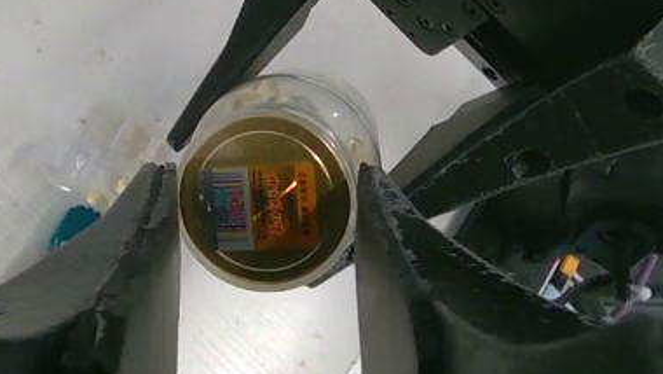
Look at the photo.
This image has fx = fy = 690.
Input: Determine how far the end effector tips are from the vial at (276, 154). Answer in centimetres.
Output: 0.9 centimetres
